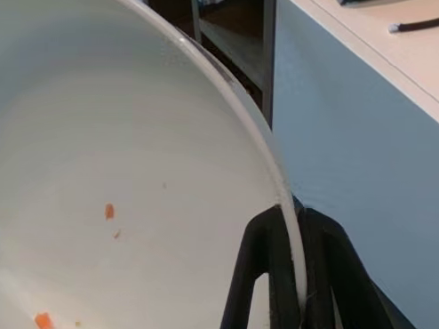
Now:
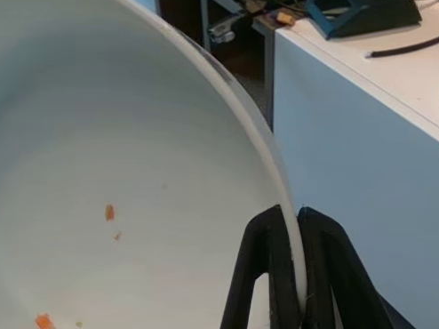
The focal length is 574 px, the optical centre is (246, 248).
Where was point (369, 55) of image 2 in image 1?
[395, 29]
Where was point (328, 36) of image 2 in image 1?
out of view
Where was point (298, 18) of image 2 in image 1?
out of view
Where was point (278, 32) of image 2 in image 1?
out of view
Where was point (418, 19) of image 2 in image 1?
out of view
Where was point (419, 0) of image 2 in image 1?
out of view
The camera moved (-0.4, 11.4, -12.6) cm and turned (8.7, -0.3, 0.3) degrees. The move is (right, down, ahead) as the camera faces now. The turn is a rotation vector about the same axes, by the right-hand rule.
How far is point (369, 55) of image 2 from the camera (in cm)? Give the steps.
Match in image 1: (395, 29)
Lens distortion: small
With the camera's turn undone = (395, 29) rotated by (-8.7, 0.3, -0.3) degrees = (391, 123)
Disparity in y = 123 - 55 = 68 px
Pixels from centre = 123 - 248 = -125 px
Depth = (focal length * move down - pixels from centre * move ahead) / disparity = (574 * 11.4 - (-125) * (-12.6)) / 68 = (6543.6 - 1575) / 68 = 4968.6 / 68 = 73.1 cm
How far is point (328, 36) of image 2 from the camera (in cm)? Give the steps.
Match in image 1: out of view, so can't triangulate
Depth ~ 74.6 cm
